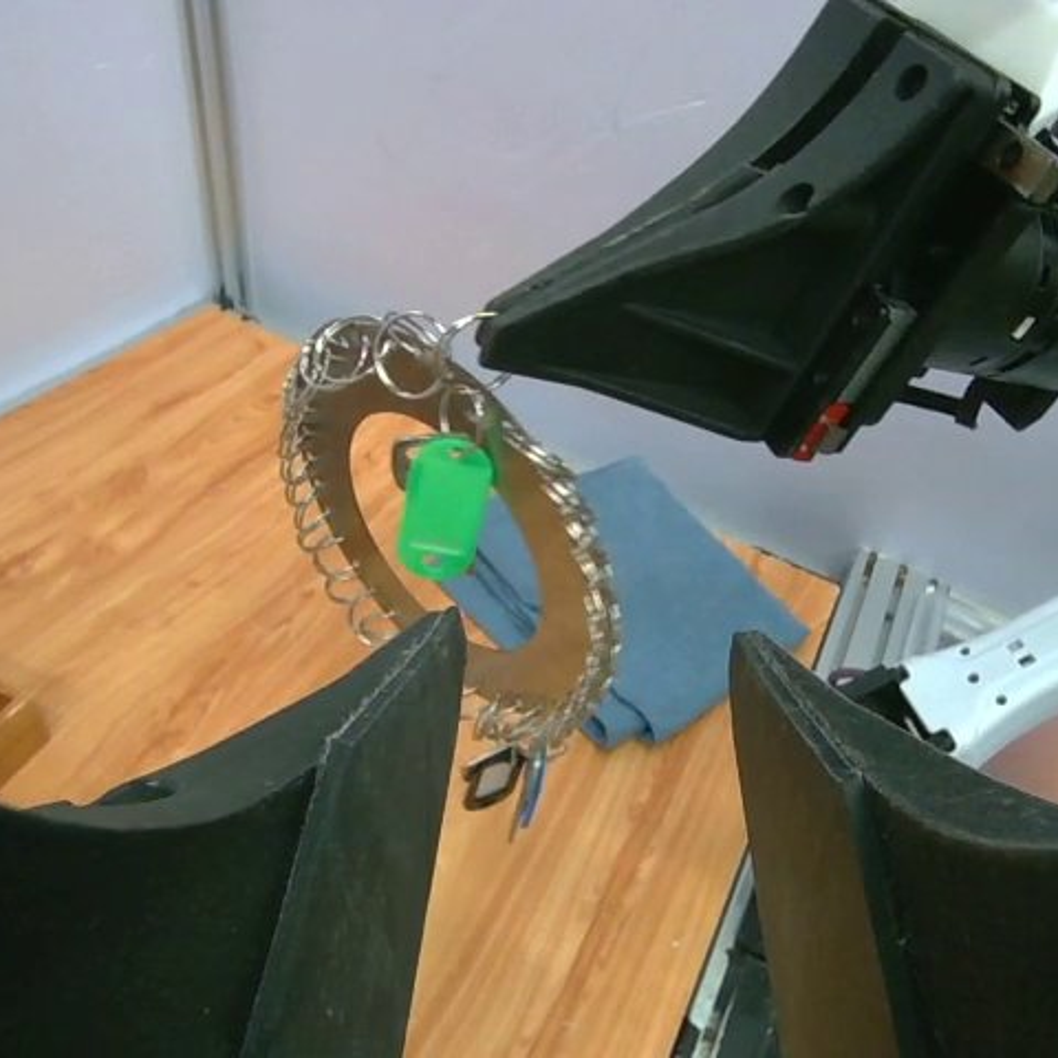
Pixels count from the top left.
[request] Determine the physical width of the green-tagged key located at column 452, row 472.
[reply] Approx. 2.2 centimeters
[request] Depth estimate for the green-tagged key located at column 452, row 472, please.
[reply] Approx. 22.0 centimeters
